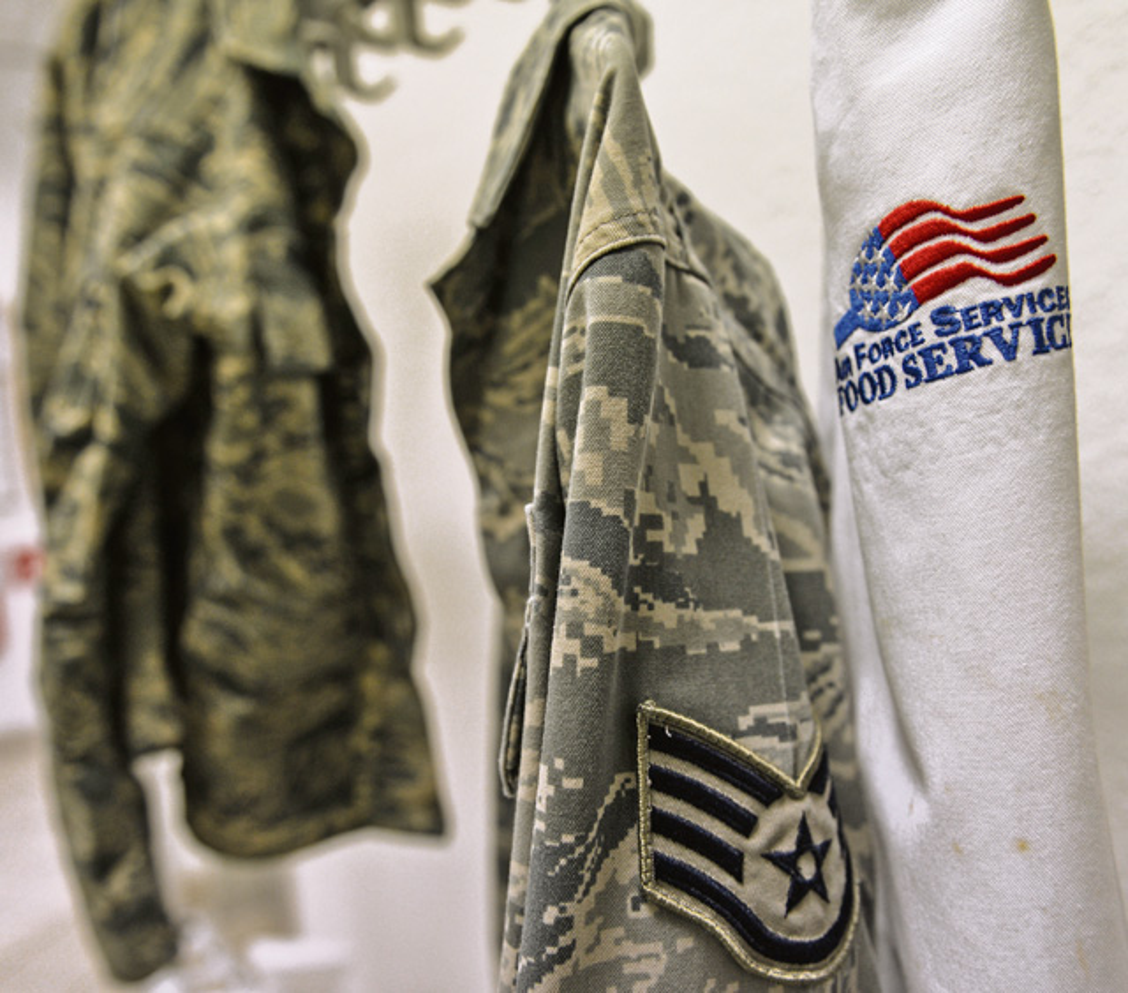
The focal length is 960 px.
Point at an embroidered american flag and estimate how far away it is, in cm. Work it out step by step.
Pixel: (938, 258)
Edge pixels: (850, 291), (1037, 219)
Apparent span = √((1037 - 850)² + (291 - 219)²) = 200 px
Physical span ≈ 5.5 cm
Depth = focal length · physical span / apparent span = 960 · 5.5 / 200 = 26.4 cm
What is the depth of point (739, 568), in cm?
28.9
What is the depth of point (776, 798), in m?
0.276
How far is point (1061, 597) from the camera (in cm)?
25.3
